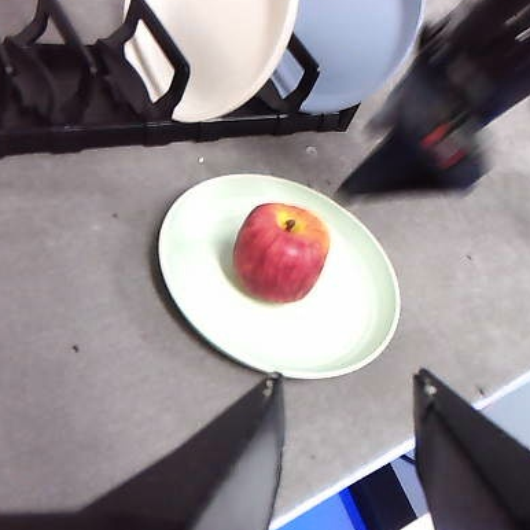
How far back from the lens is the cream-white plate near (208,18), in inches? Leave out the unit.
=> 22
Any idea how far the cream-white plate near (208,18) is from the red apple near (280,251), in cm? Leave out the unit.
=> 25
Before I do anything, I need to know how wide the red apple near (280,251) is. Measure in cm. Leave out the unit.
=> 7
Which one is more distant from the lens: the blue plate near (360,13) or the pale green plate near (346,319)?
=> blue plate
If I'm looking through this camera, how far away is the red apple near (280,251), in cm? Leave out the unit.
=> 44
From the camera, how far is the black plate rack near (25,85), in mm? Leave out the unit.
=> 500
